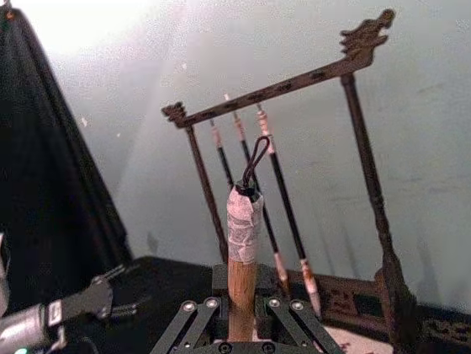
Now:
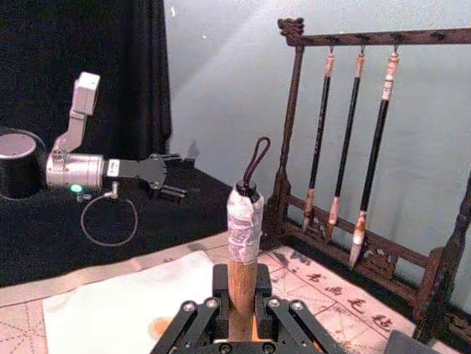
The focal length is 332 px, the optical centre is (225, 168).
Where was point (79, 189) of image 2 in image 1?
[23, 353]
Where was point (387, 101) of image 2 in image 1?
[274, 154]
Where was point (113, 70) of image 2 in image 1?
[46, 196]
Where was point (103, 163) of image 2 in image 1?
[43, 311]
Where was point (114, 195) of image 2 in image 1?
[62, 344]
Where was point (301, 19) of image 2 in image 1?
[180, 103]
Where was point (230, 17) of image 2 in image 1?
[133, 111]
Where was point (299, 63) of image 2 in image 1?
[194, 141]
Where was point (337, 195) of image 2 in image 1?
[276, 251]
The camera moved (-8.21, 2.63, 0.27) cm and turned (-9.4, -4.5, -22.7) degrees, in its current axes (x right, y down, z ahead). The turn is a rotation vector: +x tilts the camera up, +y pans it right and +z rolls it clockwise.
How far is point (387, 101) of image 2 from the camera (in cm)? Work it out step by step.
Match in image 1: (274, 154)
Lens distortion: small
Corrected for the turn = (274, 154) rotated by (9.4, 4.5, 22.7) degrees = (314, 125)
Disparity in x = 314 − 387 = -73 px
Pixels from centre = 314 − 225 = 89 px
Depth = (focal length × move right − pixels from centre × move ahead) / disparity = (332 × (-8.21) − 89 × 0.27) / (-73) = (-2725.72 − 24.03) / (-73) = -2749.75 / (-73) = 37.7 cm
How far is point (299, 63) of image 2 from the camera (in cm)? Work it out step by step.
Match in image 1: (194, 141)
Lens distortion: small
Corrected for the turn = (194, 141) rotated by (9.4, 4.5, 22.7) degrees = (243, 81)
Disparity in x = 243 − 299 = -56 px
Pixels from centre = 243 − 225 = 18 px
Depth = (focal length × move right − pixels from centre × move ahead) / disparity = (332 × (-8.21) − 18 × 0.27) / (-56) = (-2725.72 − 4.86) / (-56) = -2730.58 / (-56) = 48.8 cm
